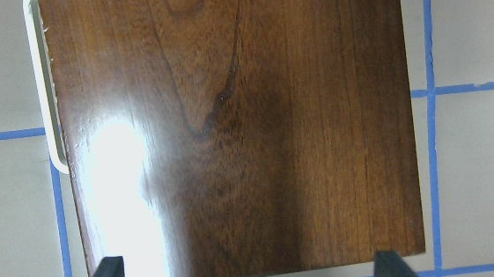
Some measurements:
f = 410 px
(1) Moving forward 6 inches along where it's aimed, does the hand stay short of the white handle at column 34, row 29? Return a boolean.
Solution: true
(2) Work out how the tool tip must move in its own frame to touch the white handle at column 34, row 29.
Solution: It's 0.182 metres to the left, 0.113 metres up and 0.235 metres forward.
